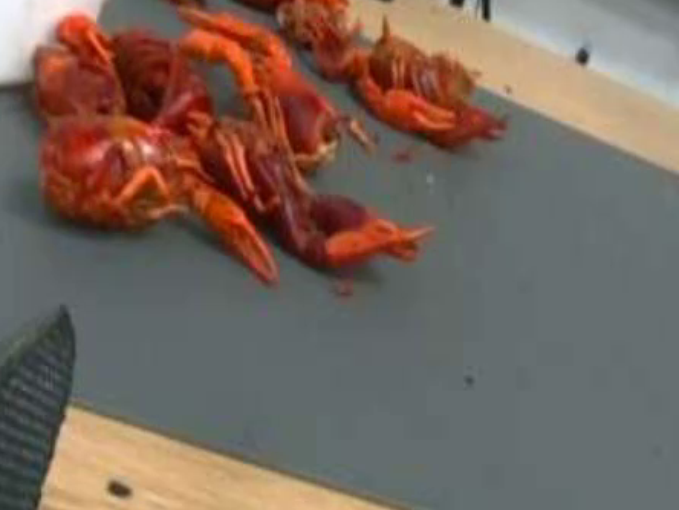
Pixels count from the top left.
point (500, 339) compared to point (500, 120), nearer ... point (500, 339)
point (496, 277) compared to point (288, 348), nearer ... point (288, 348)
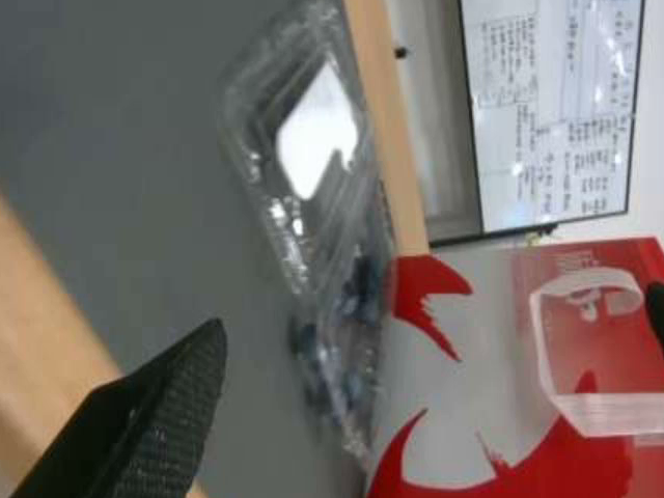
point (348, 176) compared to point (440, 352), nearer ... point (348, 176)
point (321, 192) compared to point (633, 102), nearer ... point (321, 192)
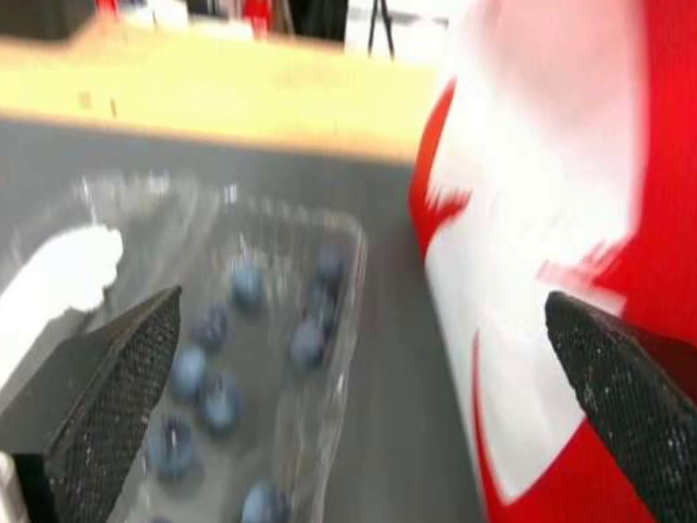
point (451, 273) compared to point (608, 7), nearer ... point (608, 7)
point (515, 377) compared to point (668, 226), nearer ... point (668, 226)
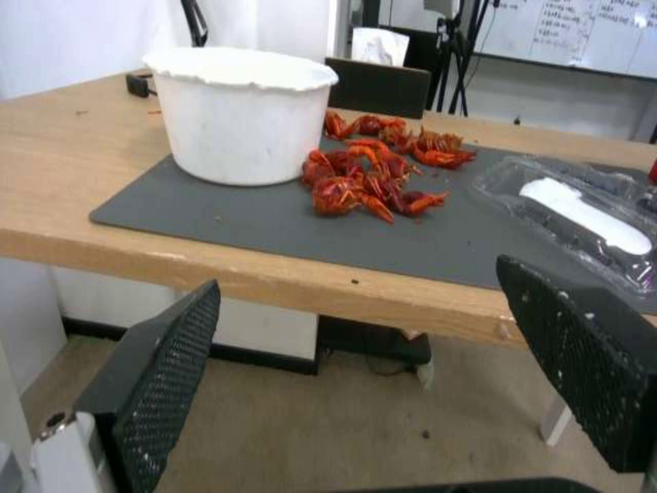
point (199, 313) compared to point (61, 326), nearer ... point (199, 313)
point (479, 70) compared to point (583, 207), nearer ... point (583, 207)
